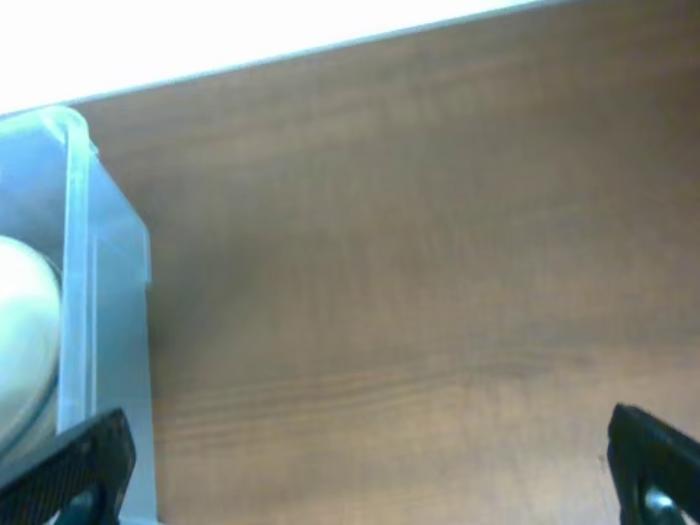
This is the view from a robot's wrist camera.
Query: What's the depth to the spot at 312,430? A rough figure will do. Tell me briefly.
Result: The spot at 312,430 sits 37 cm from the camera.
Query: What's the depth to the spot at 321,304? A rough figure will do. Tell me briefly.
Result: The spot at 321,304 sits 42 cm from the camera.
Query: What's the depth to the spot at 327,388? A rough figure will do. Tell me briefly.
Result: The spot at 327,388 sits 38 cm from the camera.
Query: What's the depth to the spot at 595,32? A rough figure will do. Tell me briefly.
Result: The spot at 595,32 sits 53 cm from the camera.
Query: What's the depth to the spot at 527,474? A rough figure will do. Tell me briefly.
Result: The spot at 527,474 sits 33 cm from the camera.
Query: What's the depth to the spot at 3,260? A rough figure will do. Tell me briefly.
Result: The spot at 3,260 sits 40 cm from the camera.
